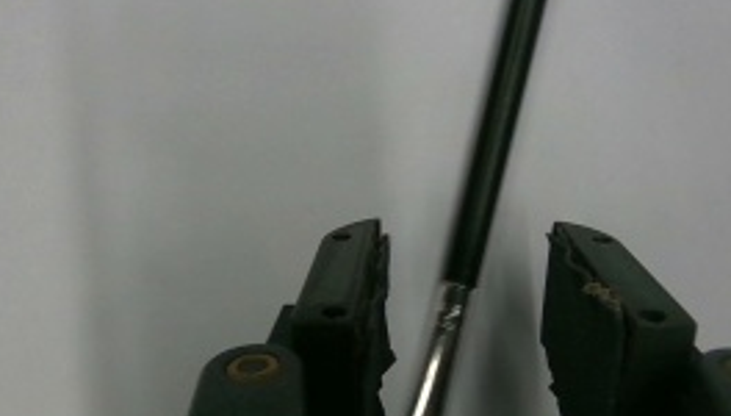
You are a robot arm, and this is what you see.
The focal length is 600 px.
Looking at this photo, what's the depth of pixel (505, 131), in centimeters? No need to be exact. 12 cm
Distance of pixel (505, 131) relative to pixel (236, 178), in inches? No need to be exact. 2 in
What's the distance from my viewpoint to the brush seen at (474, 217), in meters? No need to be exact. 0.12 m
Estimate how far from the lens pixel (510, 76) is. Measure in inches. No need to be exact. 5 in
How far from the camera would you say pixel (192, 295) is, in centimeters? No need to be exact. 14 cm
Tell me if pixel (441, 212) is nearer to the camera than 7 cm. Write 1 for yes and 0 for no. 0
